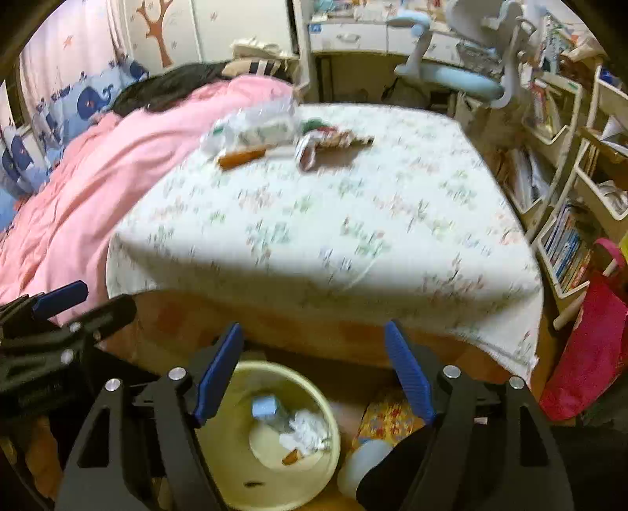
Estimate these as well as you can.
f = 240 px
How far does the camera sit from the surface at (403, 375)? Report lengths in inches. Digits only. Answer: 3.3
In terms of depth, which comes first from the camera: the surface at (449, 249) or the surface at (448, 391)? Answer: surface at (448, 391)
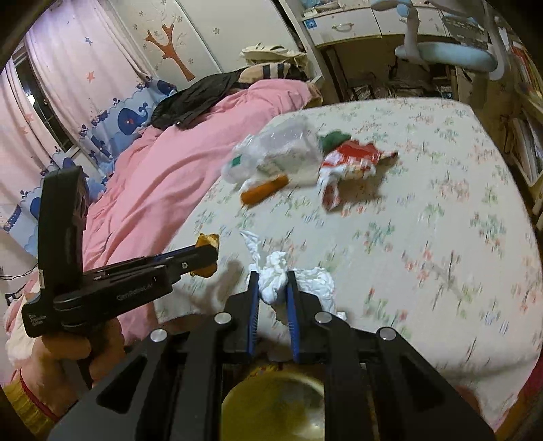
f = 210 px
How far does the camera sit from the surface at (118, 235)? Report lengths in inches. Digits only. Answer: 13.0
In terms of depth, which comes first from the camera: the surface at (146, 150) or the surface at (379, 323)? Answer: surface at (379, 323)
